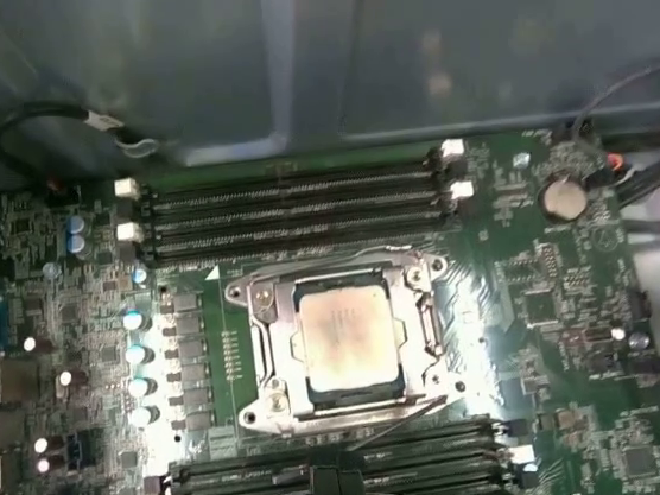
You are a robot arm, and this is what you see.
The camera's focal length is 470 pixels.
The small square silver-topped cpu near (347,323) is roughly 40 millimeters across.
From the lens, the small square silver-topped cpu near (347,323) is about 208 millimeters away.
